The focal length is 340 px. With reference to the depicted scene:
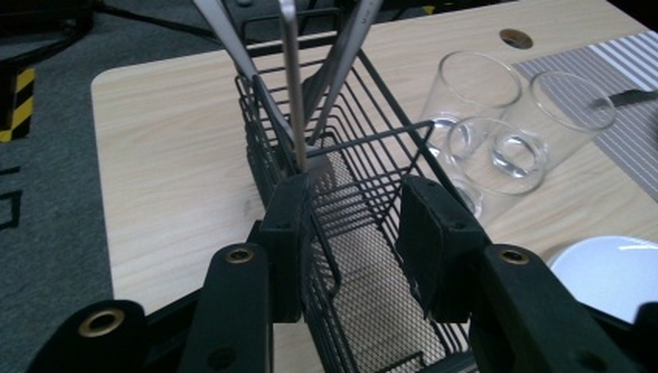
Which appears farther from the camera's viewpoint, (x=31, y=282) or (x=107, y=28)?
(x=107, y=28)

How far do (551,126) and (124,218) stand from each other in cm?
36.5

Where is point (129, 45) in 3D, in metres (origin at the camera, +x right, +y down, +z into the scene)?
(-0.788, -0.558, 1.333)

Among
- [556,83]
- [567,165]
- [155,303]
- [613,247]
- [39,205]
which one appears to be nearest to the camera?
[155,303]

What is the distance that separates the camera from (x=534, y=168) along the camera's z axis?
24.9cm

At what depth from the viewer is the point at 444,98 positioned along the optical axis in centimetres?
29.0

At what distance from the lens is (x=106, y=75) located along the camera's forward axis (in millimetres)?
365

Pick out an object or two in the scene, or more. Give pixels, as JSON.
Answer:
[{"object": "basket", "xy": [373, 156]}, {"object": "utensil handle", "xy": [290, 86]}]

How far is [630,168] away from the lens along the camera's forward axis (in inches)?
14.46

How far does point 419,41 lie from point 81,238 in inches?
37.88

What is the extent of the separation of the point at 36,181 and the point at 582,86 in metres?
1.272

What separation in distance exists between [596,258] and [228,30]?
33.5cm

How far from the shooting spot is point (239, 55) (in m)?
0.191

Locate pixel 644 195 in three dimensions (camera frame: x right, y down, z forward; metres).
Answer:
(0.332, 0.010, 0.349)

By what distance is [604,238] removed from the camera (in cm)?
28.6

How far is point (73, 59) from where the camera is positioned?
49.43 inches

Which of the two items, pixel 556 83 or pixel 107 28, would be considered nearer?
pixel 556 83

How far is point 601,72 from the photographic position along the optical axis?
1.514 ft
